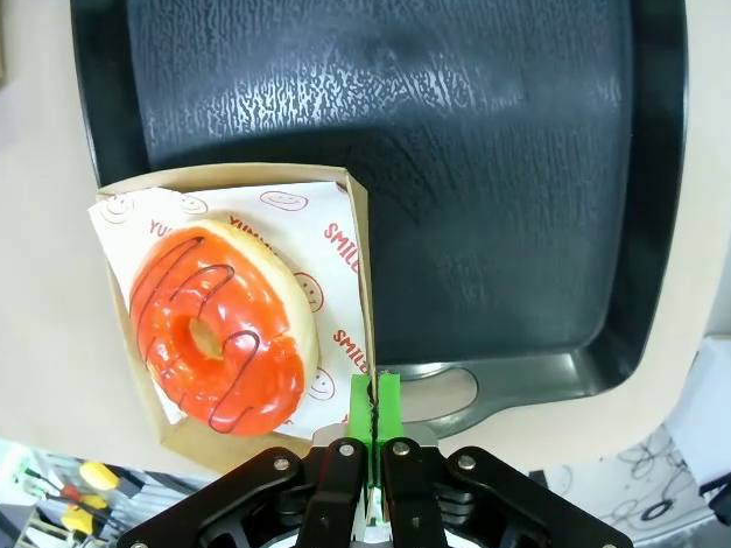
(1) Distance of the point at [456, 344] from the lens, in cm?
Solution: 24.0 cm or so.
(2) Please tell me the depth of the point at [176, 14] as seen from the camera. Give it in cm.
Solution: About 16.2 cm from the camera.
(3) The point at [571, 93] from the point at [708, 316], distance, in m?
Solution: Somewhere around 0.197 m.
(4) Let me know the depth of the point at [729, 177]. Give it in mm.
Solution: The point at [729, 177] sits about 188 mm away.
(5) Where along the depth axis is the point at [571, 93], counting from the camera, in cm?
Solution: Close to 17.3 cm.
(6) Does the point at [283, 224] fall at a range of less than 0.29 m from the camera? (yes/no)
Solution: yes
